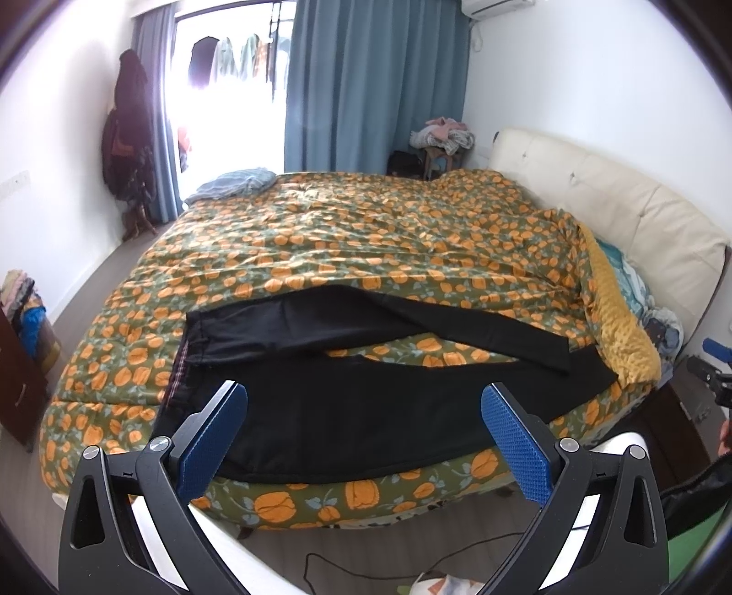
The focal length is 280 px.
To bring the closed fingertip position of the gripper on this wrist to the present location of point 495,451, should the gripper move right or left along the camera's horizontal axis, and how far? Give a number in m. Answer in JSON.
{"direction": "right", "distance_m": 0.213}

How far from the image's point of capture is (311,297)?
63.4 centimetres

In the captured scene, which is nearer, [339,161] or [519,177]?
[519,177]

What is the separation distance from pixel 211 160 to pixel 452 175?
8.707ft

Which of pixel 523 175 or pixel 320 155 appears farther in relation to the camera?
pixel 320 155

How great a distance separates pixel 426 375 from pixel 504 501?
623 mm

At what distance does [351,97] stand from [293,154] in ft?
2.405

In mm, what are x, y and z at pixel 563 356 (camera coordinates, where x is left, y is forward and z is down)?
(-460, 514, 123)

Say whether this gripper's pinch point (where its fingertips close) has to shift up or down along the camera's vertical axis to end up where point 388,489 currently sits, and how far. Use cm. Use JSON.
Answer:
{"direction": "down", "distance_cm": 21.8}

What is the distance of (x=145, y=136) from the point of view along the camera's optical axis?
4.943 ft

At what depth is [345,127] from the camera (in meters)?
2.126

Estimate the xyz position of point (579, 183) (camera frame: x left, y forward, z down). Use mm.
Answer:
(-1003, 923, -545)

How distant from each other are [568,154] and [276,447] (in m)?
1.600

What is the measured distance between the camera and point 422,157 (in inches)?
94.23

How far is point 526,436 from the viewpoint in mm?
77

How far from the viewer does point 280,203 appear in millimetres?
1188

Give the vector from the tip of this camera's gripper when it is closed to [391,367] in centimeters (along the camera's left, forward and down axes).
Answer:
(-5.3, 36.0, 8.1)

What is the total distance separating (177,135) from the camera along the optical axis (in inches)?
81.54

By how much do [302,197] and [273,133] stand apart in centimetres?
181.3

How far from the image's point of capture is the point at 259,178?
132.0cm

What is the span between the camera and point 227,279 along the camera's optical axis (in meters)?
0.667

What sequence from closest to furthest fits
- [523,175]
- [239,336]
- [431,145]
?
1. [239,336]
2. [523,175]
3. [431,145]

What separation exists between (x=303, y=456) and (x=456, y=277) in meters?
0.604

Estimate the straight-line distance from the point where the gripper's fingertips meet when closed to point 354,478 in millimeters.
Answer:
280

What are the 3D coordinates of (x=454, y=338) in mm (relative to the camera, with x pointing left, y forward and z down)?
(-200, 579, 76)

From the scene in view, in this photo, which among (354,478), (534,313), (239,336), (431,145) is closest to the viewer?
(354,478)
